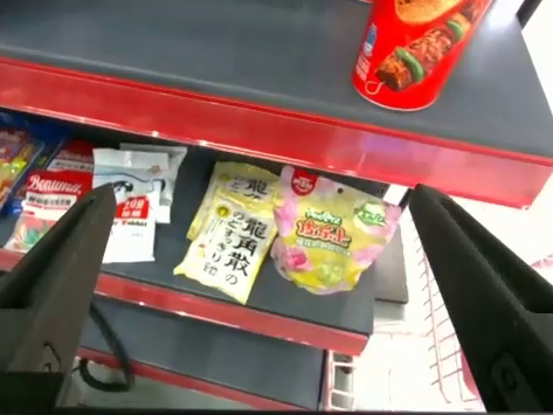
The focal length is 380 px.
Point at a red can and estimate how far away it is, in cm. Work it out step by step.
Location: (417, 34)
Opposite edges: (365, 33), (457, 59)
Size in the image = √((457 - 365)² + (59 - 33)²) = 96 px
Physical size ≈ 6.1 cm
Distance from the camera = focal length · physical size / size in the image = 380 · 6.1 / 96 = 24.1 cm
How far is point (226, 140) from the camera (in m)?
0.30
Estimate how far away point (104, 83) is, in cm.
29.9
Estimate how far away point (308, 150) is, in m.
0.29
